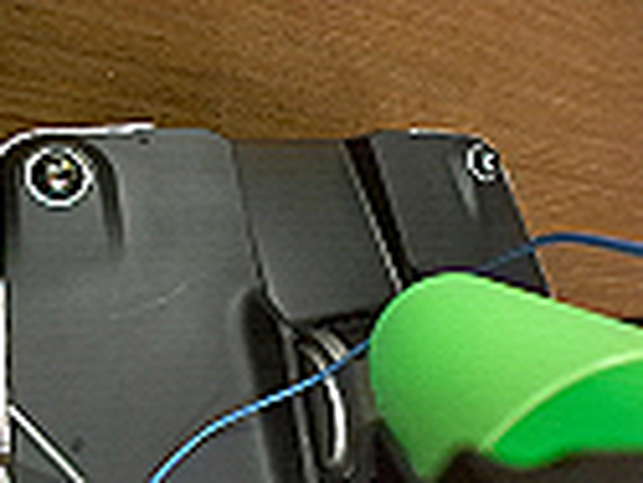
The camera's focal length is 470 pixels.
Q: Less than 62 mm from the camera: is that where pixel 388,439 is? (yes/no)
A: no
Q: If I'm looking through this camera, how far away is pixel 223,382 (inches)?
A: I'd estimate 16 in.
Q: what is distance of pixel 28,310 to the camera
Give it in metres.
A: Roughly 0.38 m.
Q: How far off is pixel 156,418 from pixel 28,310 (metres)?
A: Straight line: 0.14 m.
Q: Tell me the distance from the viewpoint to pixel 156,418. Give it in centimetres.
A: It's 39 cm away.
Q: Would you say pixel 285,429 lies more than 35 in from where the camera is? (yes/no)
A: no
